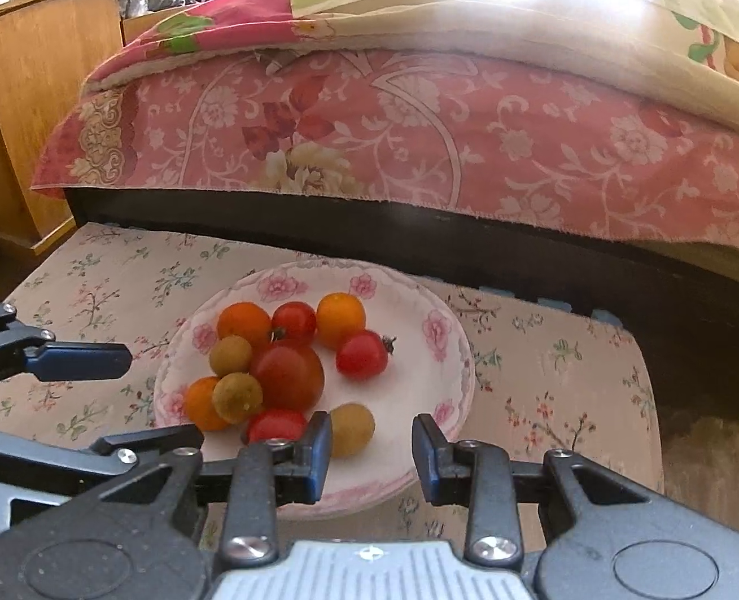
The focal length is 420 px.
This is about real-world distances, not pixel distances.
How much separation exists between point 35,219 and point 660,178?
97.0 cm

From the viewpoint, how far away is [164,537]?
1.97 inches

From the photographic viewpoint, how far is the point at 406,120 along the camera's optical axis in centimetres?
28.0

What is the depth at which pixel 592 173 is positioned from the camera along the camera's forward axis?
0.805 ft

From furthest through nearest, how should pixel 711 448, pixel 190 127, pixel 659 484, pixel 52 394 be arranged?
pixel 711 448, pixel 190 127, pixel 52 394, pixel 659 484

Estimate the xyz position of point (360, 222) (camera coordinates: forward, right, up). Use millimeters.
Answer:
(325, -7, 61)

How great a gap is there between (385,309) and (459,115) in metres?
0.143

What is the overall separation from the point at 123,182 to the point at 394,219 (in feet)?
0.942

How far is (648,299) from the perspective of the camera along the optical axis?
27.5cm

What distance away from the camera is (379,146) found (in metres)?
0.292

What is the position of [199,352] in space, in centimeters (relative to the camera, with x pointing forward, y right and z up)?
(25.3, -10.9, -3.3)

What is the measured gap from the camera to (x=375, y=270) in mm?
287

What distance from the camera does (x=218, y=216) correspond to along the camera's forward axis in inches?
14.53

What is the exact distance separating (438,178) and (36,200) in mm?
806

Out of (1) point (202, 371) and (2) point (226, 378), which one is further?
(1) point (202, 371)

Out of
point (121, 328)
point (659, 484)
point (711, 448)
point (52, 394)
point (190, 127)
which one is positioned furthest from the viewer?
point (711, 448)

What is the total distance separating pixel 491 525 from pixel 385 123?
280mm

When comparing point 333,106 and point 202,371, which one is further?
point 333,106

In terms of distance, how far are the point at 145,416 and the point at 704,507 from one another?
0.595 m

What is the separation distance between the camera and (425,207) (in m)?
0.300

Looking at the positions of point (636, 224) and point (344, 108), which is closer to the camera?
point (636, 224)

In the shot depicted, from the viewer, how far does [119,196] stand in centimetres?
39.3

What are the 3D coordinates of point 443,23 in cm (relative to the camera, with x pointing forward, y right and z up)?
(24.1, 5.0, 19.0)
